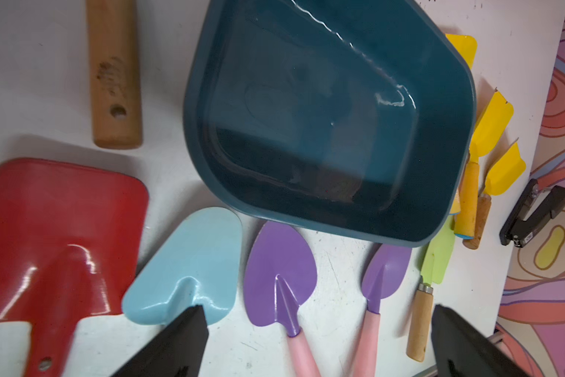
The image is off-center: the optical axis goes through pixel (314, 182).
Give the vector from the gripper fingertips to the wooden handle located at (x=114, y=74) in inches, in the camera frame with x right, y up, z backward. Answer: (-4.0, 4.0, -1.2)
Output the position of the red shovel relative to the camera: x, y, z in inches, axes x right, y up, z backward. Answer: (-5.5, -0.7, -5.4)
